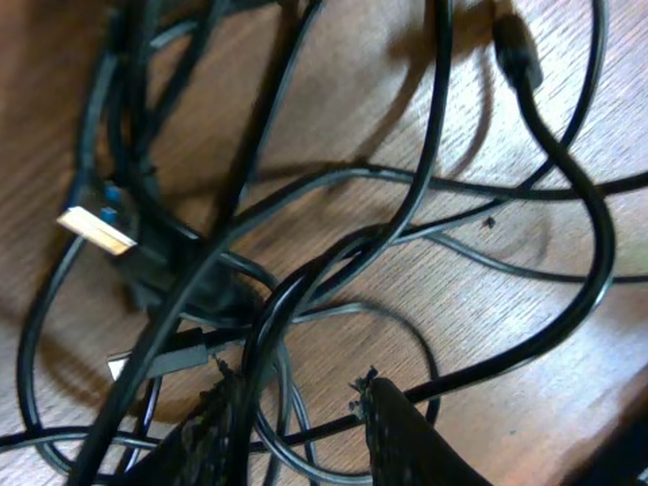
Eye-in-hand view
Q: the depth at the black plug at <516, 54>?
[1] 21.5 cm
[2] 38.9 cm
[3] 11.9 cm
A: [3] 11.9 cm
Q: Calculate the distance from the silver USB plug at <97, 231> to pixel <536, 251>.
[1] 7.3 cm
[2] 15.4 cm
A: [2] 15.4 cm
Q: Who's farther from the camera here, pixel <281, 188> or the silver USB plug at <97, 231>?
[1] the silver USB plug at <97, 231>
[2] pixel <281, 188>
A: [2] pixel <281, 188>
